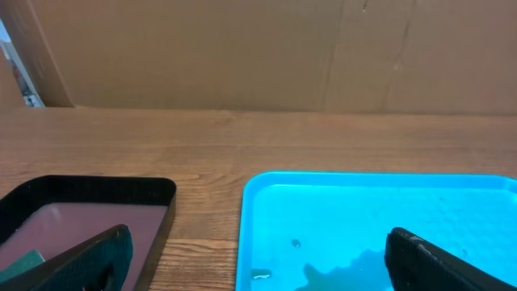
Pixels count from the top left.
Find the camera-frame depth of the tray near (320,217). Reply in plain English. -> 32.6cm.
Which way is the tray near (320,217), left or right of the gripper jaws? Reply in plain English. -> Right, I think.
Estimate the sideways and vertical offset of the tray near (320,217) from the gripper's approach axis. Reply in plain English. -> Shift 7.6cm to the right and 15.1cm down.
